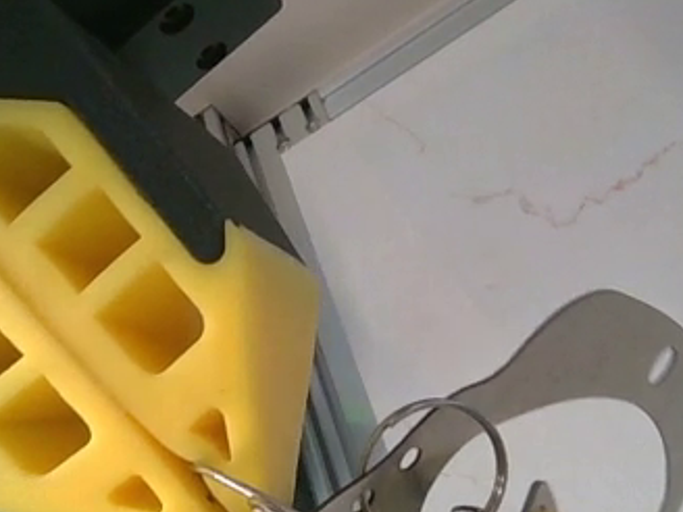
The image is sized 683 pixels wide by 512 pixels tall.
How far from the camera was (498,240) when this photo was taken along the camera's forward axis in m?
0.51

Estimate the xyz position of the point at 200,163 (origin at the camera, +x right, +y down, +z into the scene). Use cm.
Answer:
(-1.8, -1.2, 10.7)

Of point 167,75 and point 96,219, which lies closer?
point 96,219

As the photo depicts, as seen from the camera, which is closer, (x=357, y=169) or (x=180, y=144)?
(x=180, y=144)

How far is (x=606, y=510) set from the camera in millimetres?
396

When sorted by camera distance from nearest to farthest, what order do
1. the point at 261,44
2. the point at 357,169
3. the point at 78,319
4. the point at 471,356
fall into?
the point at 78,319
the point at 471,356
the point at 357,169
the point at 261,44

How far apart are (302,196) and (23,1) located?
530 millimetres

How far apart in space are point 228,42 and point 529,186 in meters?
0.40

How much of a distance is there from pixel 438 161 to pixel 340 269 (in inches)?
4.00

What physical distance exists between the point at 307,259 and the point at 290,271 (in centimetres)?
48.2

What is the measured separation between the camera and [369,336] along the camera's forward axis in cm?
52.4

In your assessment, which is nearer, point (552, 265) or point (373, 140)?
point (552, 265)

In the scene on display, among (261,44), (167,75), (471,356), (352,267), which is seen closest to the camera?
(167,75)

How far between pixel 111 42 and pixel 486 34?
51.8cm

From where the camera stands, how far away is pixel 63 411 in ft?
0.34

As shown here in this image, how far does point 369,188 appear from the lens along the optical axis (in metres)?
0.59

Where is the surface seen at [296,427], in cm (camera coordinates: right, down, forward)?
(-0.6, 2.3, 11.0)

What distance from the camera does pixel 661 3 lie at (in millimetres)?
550

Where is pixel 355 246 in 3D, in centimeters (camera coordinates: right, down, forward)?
(1.0, -0.6, 57.0)

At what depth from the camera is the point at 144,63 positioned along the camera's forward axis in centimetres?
14.3

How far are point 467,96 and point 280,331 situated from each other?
0.51 metres

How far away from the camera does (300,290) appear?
112 mm

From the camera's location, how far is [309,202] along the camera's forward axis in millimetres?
616
